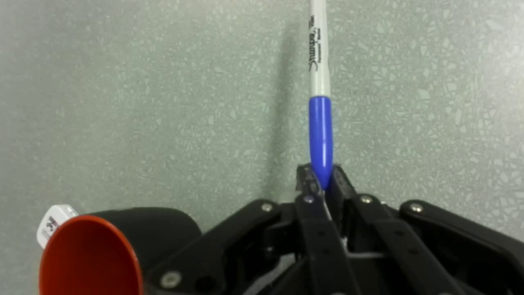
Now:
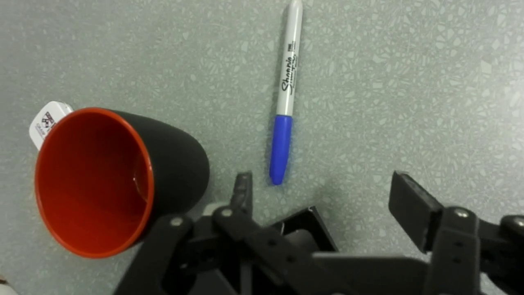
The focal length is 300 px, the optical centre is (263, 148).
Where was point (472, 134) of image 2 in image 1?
[430, 157]
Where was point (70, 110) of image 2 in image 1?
[70, 209]
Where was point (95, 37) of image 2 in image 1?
[82, 139]
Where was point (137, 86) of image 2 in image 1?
[125, 175]
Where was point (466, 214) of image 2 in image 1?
on the gripper
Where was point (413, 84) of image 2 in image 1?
[364, 123]
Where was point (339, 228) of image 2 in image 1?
hidden
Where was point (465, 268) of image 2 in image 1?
on the gripper
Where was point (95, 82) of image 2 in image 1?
[89, 179]
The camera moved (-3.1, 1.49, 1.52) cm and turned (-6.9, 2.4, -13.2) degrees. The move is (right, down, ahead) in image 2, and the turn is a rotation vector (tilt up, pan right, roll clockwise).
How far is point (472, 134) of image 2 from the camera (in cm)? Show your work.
In image 1: (430, 157)
Lens distortion: small
Corrected for the turn = (430, 157) rotated by (6.9, -2.4, 13.2) degrees = (411, 157)
Shift in x = 411 - 472 = -61 px
Pixels from centre = 411 - 263 = 148 px
Depth = (focal length · move right - pixels from centre · move ahead) / shift = (300 · (-3.1) - 148 · 1.52) / (-61) = (-930 - 224.96) / (-61) = -1154.96 / (-61) = 18.9 cm
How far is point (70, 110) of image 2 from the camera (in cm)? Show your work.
In image 1: (70, 209)
Lens distortion: small
Corrected for the turn = (70, 209) rotated by (6.9, -2.4, 13.2) degrees = (49, 126)
Shift in x = 49 - 70 = -21 px
Pixels from centre = 49 - 263 = -214 px
Depth = (focal length · move right - pixels from centre · move ahead) / shift = (300 · (-3.1) - (-214) · 1.52) / (-21) = (-930 - (-325.28)) / (-21) = -604.72 / (-21) = 28.8 cm
